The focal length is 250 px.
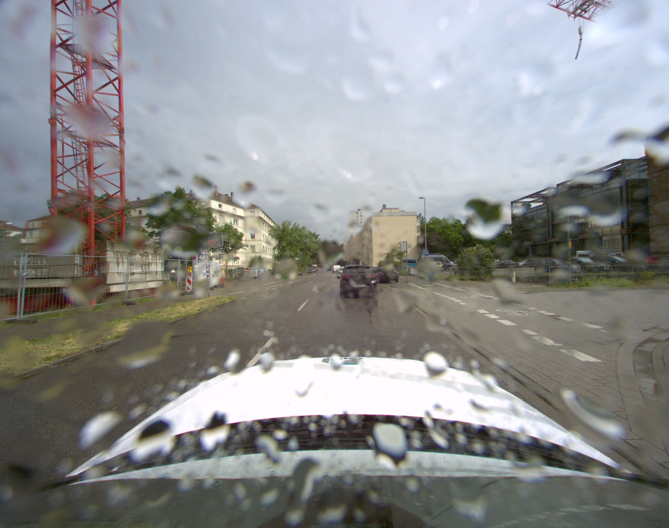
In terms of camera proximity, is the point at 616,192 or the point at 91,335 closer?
the point at 91,335

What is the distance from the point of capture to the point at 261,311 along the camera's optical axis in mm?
8547

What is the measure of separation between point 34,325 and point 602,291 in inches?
812

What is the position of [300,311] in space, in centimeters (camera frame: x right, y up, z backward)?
(-130, -161, -840)

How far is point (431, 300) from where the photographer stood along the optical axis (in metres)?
9.72

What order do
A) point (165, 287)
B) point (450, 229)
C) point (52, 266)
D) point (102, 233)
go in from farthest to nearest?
point (450, 229) → point (165, 287) → point (102, 233) → point (52, 266)

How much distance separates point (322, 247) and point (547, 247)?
5487cm

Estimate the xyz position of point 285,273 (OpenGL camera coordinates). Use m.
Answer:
(-10.80, -2.18, -50.70)

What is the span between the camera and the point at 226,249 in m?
34.7

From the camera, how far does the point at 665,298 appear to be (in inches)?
336

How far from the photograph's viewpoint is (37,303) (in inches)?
488

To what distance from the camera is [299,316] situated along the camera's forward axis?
24.6ft

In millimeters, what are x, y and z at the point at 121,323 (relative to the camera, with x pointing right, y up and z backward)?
(-6008, -1661, -6912)

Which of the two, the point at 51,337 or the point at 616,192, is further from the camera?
the point at 616,192

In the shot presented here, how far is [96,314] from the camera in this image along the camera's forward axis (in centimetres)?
832

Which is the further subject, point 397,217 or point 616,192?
point 397,217

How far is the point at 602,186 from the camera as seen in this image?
43165 millimetres

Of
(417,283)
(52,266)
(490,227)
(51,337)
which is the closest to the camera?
(51,337)

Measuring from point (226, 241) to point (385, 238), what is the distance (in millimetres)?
45244

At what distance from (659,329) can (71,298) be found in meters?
22.2

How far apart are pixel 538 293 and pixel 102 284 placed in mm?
20640

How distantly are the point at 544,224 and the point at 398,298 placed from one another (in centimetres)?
6267

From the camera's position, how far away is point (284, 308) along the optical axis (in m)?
8.87
